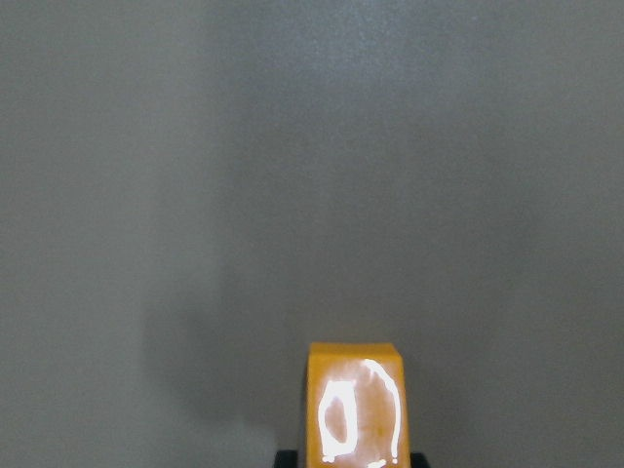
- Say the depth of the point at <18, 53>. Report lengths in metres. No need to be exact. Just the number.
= 0.17
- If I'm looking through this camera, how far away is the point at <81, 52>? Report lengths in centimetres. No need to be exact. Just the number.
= 17
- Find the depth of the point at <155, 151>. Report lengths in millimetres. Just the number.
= 169
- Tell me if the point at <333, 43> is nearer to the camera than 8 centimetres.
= no
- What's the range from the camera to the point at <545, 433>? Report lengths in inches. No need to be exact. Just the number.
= 7
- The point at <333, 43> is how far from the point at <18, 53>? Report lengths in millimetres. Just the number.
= 120
